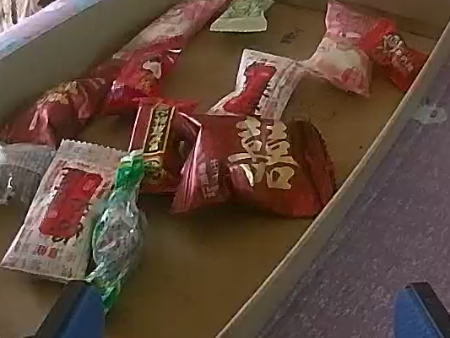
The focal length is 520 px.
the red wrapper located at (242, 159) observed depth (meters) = 0.205
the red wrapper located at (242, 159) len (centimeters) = 6.3
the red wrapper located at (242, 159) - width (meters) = 0.038
